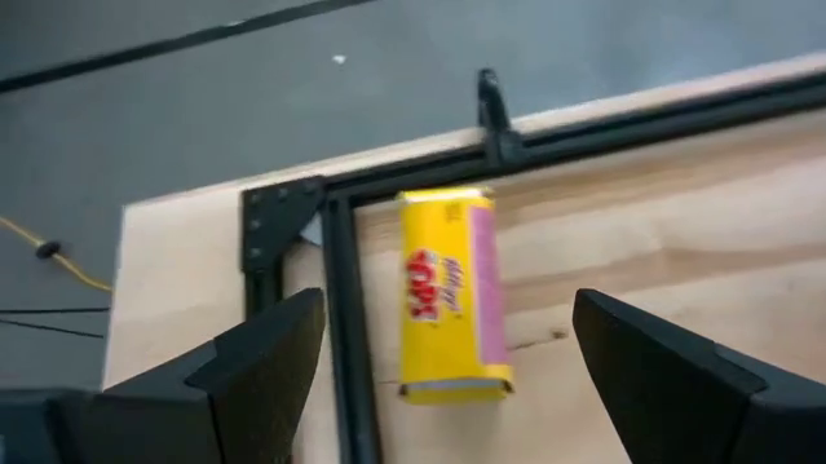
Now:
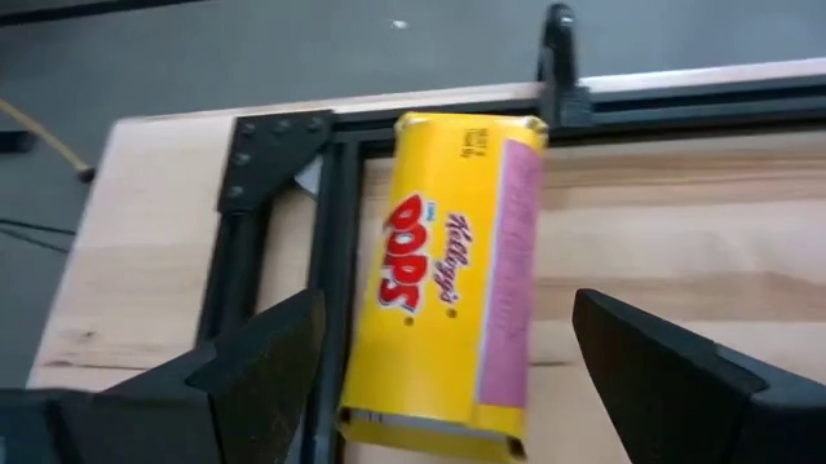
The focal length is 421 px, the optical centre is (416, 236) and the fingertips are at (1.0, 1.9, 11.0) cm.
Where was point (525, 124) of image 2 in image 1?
[480, 194]
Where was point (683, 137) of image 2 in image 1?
[596, 156]
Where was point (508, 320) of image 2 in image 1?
[491, 316]
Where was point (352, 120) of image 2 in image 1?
[339, 180]
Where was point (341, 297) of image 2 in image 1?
[358, 323]
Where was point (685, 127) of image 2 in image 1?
[596, 148]
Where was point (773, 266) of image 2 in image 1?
[673, 244]
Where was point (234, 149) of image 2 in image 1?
[246, 218]
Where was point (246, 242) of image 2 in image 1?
[269, 293]
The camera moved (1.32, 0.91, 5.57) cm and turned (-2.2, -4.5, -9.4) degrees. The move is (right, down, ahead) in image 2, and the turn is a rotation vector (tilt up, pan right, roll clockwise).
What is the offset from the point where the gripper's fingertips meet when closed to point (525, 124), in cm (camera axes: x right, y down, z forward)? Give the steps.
Match in image 1: (480, 194)
Lens distortion: small
With the camera's turn undone = (480, 194) rotated by (2.2, 4.5, 9.4) degrees = (522, 191)
Parallax in y = 191 - 124 = 67 px
Pixels from centre = 191 - 236 = -45 px
Depth = (focal length · move down - pixels from centre · move ahead) / parallax = (421 · 0.91 - (-45) · 5.57) / 67 = (383.11 - (-250.65)) / 67 = 633.76 / 67 = 9.5 cm
Right of the camera = (x - centre x) · depth / focal length = (525 - 416) · 9.5 / 421 = 2.5 cm
Down from the camera = (y - centre y) · depth / focal length = (124 - 236) · 9.5 / 421 = -2.5 cm
From the fingertips = (right, down, depth) - fingertips = (2.5, -2.5, 9.5) - (1.0, 1.9, 11.0) = (1.5, -4.4, -1.5) cm
Between the fingers? no
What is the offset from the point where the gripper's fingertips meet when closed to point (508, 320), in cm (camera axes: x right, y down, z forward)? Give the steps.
Match in image 1: (491, 316)
Lens distortion: small
With the camera's turn undone = (491, 316) rotated by (2.2, 4.5, 9.4) degrees = (512, 315)
Parallax in y = 315 - 320 = -5 px, too small to triangulate
Estimated depth ≈ 7.7 cm
Right of the camera = (x - centre x) · depth / focal length = (508 - 416) · 7.7 / 421 = 1.7 cm
Down from the camera = (y - centre y) · depth / focal length = (320 - 236) · 7.7 / 421 = 1.5 cm
From the fingertips = (right, down, depth) - fingertips = (1.7, 1.5, 7.7) - (1.0, 1.9, 11.0) = (0.7, -0.4, -3.3) cm
Between the fingers? maybe
